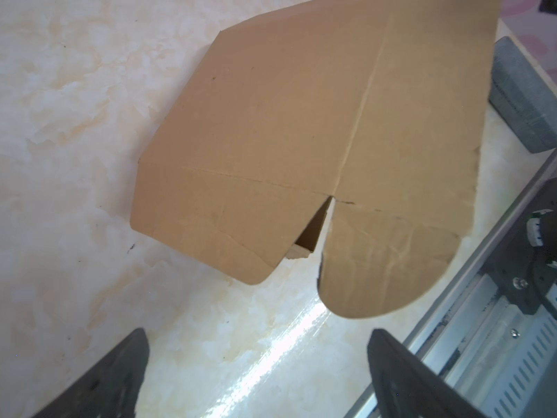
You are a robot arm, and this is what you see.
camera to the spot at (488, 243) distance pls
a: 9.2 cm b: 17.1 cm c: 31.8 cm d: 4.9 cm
c
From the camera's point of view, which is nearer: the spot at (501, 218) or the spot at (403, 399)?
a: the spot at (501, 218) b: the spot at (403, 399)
b
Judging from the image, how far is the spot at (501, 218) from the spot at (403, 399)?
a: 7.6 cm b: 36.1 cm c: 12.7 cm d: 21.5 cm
b
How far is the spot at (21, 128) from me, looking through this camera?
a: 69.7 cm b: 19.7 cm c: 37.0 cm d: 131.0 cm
b
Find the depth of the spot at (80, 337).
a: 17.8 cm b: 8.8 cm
a
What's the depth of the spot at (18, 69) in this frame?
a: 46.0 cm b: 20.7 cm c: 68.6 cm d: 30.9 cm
b
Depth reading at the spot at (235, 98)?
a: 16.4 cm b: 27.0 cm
a
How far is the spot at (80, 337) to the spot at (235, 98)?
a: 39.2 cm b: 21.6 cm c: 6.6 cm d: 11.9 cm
b
